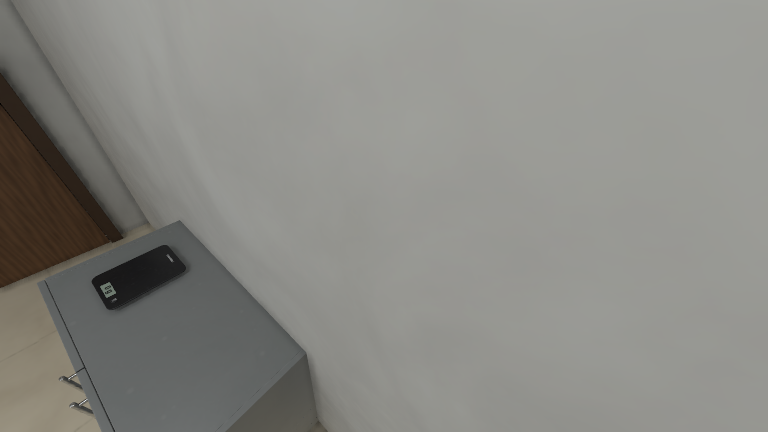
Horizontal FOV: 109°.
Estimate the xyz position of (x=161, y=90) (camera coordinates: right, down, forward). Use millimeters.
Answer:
(-434, -245, 535)

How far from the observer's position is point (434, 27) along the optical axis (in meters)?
0.17

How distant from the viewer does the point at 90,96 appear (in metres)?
1.10

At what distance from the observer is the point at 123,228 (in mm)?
2020

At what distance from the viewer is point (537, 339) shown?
0.23 meters

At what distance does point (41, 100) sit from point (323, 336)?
2.04 m

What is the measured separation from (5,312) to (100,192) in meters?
0.79

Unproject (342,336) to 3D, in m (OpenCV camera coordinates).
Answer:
(-0.082, 0.238, 0.543)

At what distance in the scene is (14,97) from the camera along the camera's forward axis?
4.358 feet

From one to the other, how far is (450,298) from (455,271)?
40 mm

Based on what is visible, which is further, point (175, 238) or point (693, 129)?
point (175, 238)

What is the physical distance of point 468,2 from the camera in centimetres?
15.2

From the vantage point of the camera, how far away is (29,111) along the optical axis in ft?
4.67

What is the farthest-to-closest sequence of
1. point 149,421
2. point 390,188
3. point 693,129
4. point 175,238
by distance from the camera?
point 175,238, point 149,421, point 390,188, point 693,129

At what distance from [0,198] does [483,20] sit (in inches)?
97.16

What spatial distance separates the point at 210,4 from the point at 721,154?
43.7 cm

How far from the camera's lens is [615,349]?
19.3cm

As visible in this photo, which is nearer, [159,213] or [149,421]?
[149,421]

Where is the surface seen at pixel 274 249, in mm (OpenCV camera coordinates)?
(-222, 68, 556)

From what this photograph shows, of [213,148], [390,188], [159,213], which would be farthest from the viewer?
[159,213]

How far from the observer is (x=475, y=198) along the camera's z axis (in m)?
0.21

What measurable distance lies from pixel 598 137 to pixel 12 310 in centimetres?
268.3

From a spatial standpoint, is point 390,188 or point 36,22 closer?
point 390,188
